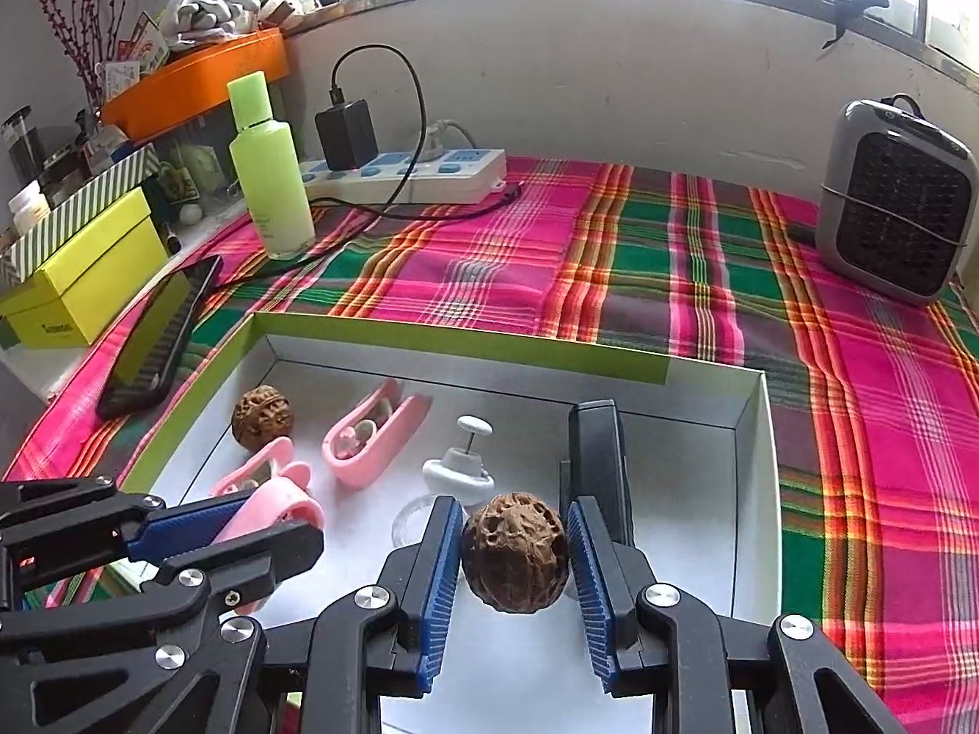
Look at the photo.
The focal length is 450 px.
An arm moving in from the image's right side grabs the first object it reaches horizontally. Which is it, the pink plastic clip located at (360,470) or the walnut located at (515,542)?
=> the walnut
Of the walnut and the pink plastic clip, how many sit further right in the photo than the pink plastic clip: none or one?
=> one
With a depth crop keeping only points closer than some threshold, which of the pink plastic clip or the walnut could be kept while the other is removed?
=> the walnut
